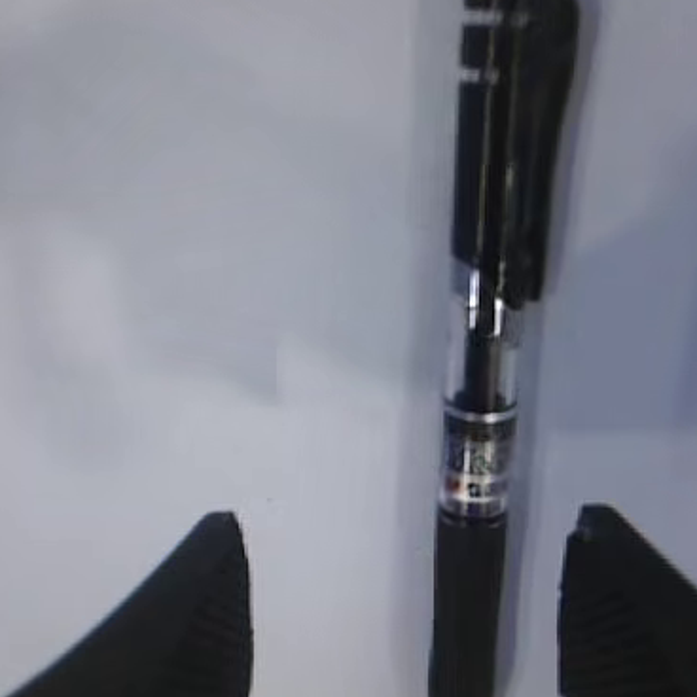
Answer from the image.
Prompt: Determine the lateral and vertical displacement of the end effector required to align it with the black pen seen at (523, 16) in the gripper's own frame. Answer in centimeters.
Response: You'd move 1.8cm right and 6.1cm up.

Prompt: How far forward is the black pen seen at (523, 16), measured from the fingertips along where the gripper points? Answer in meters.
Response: Still 0.031m.

